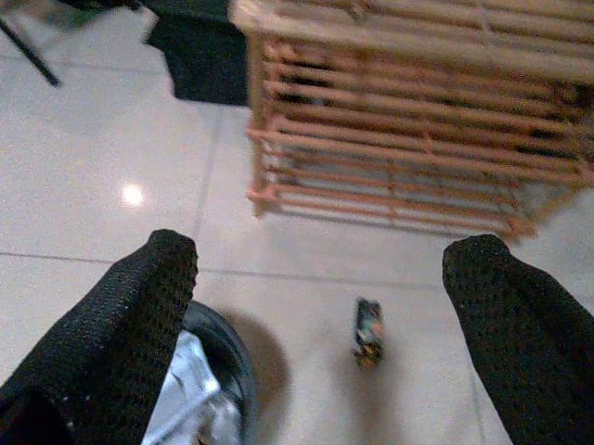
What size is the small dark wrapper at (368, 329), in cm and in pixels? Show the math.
Actual size ~ 11.6 cm
Opposite edges: (368, 300), (368, 367)
Size in the image = 367 - 300 = 67 px
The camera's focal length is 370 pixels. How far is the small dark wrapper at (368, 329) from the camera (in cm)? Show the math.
Distance from the camera = focal length * actual size / size in the image = 370 * 11.6 / 67 = 64.1 cm
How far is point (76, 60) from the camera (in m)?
0.949
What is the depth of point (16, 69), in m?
0.913
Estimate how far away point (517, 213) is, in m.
0.800
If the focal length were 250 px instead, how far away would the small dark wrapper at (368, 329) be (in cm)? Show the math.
Distance from the camera = focal length * actual size / size in the image = 250 * 11.6 / 67 = 43.3 cm
